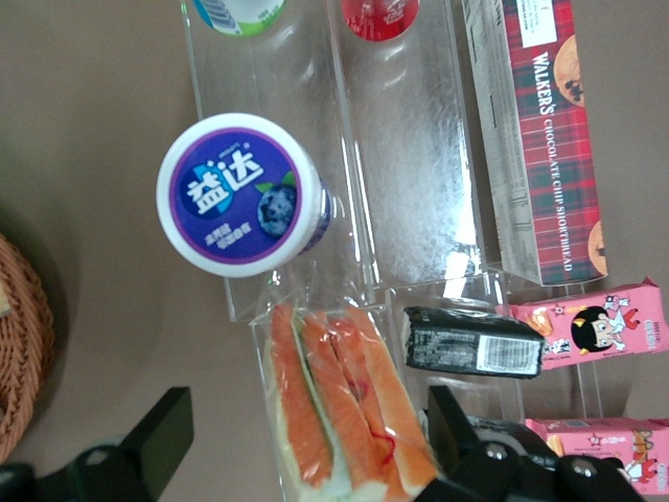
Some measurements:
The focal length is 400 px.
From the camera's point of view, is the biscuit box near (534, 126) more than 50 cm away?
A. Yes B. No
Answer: B
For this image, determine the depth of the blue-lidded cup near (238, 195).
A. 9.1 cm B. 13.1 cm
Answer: B
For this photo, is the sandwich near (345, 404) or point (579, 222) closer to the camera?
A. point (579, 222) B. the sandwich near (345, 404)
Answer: B
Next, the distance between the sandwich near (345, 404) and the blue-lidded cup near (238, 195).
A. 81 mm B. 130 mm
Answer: A
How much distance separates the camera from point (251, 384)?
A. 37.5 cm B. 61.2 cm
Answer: A
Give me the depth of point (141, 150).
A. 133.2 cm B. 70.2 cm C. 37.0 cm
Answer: C
